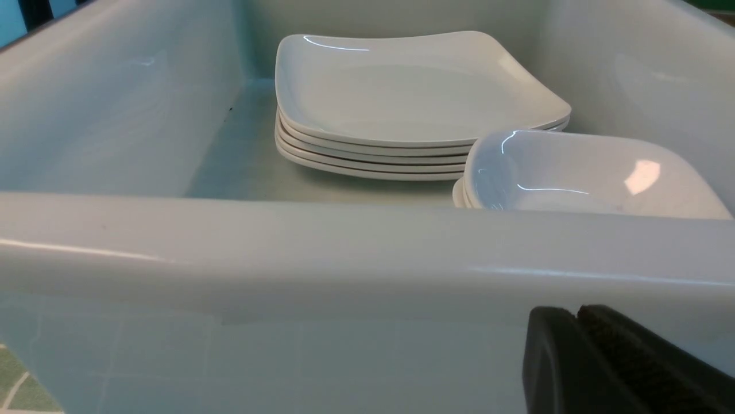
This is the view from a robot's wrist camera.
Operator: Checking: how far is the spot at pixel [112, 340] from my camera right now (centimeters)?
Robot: 15.4 cm
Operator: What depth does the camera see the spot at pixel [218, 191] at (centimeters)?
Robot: 41.1 cm
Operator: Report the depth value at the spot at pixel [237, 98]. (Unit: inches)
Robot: 21.9 in
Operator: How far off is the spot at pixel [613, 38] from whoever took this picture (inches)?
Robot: 16.9 in
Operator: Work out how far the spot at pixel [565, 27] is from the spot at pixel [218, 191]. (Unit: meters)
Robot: 0.379 m
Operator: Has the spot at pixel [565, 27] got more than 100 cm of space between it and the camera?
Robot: no
